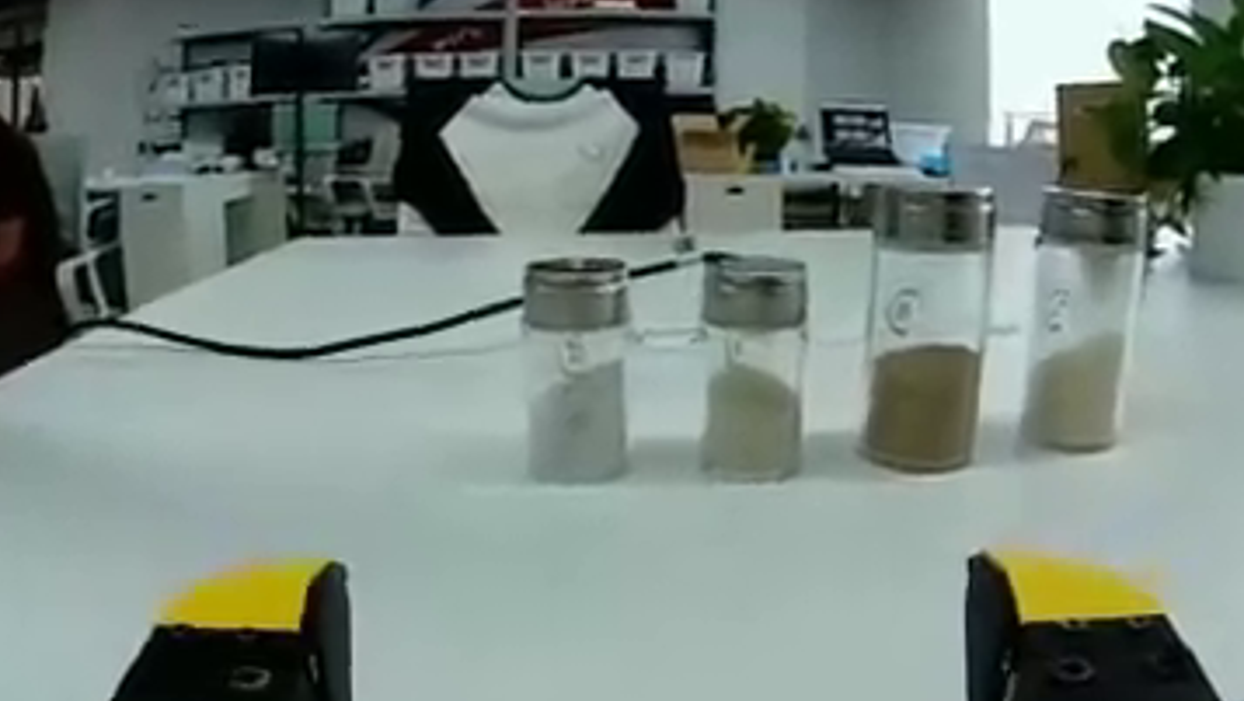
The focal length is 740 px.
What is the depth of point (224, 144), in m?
4.816
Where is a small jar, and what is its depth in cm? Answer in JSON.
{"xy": [754, 294], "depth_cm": 29.5}
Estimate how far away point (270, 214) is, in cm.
368.5
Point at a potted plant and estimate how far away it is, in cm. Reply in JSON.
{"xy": [1242, 113], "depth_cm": 64.5}
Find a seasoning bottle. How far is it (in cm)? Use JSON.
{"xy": [932, 235], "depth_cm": 29.3}
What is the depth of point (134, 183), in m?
2.670
